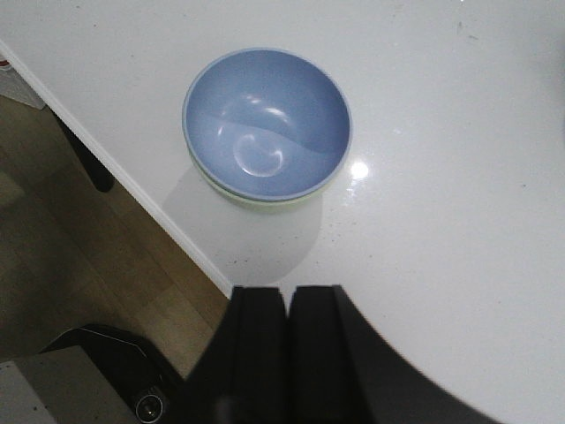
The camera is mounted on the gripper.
Q: Depth to pixel x=114, y=327, please. (Unit: mm)
A: approximately 1077 mm
Q: Hey, which is nearer the camera, pixel x=365, y=273 or pixel x=397, y=109?
A: pixel x=365, y=273
Q: I want to know how far pixel x=247, y=25 is from the camera. (Unit: mm)
A: approximately 486 mm
